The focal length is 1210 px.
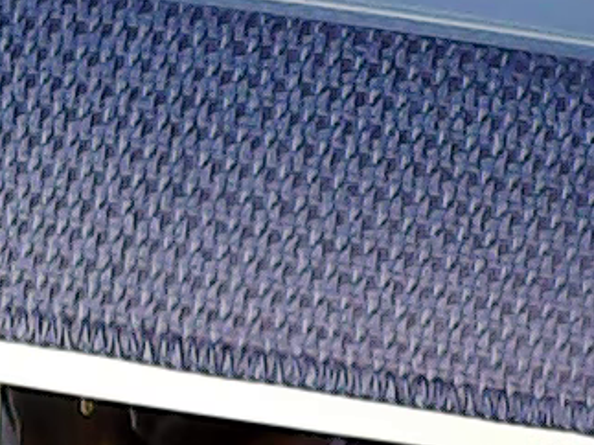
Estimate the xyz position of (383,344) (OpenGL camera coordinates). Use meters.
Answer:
(0.021, -0.030, -0.300)

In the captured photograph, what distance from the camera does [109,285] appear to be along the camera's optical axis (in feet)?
0.997

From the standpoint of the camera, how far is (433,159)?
29.8 centimetres

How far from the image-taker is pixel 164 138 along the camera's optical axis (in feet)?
0.991

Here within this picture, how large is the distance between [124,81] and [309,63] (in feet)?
0.150

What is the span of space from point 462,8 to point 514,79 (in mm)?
24

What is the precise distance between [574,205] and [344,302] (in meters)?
0.062

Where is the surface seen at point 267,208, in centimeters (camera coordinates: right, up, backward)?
(-0.7, 0.3, -30.1)

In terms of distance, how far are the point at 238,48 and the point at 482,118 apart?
0.205ft

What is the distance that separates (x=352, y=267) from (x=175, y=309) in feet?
0.148

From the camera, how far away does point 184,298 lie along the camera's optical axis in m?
0.303

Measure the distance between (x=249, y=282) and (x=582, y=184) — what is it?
0.086 metres

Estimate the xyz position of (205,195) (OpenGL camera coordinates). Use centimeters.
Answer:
(-2.3, 0.7, -30.2)

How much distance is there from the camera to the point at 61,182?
0.304m

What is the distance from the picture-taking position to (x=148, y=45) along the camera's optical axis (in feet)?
0.988

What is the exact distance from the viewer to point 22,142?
30.4cm

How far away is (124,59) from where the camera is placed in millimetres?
302

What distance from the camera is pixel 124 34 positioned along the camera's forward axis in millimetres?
301
